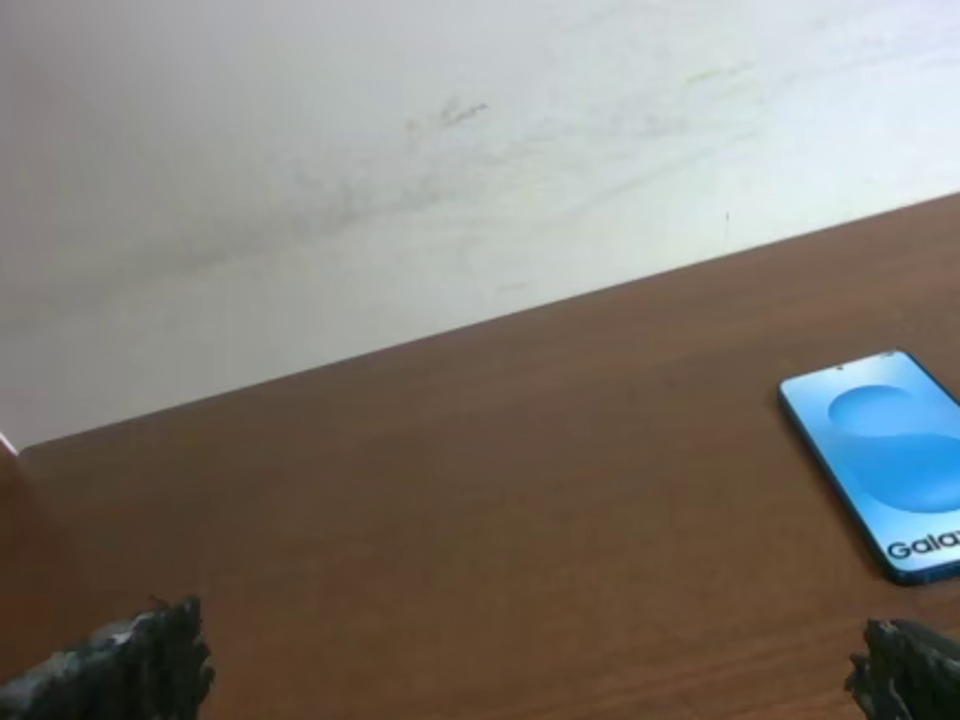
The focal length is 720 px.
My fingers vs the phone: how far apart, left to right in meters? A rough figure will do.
right: 0.17
